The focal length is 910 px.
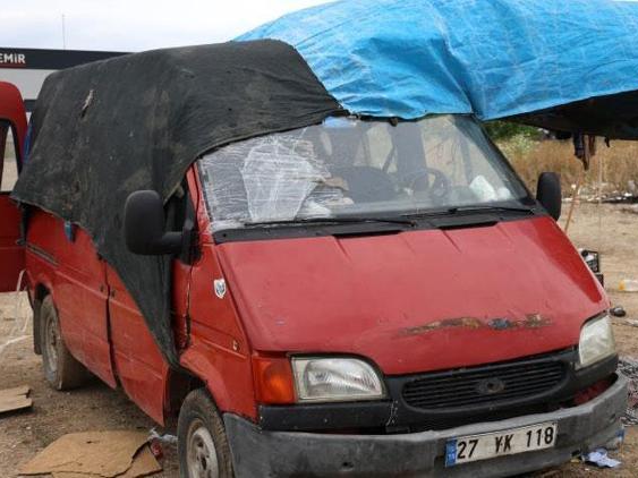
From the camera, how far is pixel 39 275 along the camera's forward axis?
6851 millimetres

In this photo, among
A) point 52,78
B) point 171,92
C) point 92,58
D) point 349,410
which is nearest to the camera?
point 349,410

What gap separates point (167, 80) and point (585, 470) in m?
3.05

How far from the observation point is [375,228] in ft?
13.8

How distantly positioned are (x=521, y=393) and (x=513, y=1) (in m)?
2.70

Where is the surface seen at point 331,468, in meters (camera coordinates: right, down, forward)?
(0.05, 0.88, 3.51)

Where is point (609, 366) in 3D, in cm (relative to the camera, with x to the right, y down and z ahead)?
(132, 58, 416)

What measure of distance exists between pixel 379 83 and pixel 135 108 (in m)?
1.36

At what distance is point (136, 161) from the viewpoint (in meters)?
4.83

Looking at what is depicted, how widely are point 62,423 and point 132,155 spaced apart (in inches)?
86.2

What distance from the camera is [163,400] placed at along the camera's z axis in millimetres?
4581

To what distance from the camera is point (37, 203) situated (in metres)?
6.27

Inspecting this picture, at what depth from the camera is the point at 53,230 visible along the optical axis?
632 cm

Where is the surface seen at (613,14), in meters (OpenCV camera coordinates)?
(1.80, -1.37, 5.60)

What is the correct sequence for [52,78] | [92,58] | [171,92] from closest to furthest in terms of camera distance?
1. [171,92]
2. [52,78]
3. [92,58]

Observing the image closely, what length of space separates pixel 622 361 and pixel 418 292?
3.35m

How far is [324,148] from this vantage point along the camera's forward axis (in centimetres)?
457

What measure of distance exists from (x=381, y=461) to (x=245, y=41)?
261cm

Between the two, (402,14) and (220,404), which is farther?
(402,14)

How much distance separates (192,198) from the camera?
4302 millimetres

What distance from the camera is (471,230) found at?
4353 mm

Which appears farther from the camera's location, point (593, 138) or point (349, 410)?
point (593, 138)

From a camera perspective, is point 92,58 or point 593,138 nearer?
point 593,138
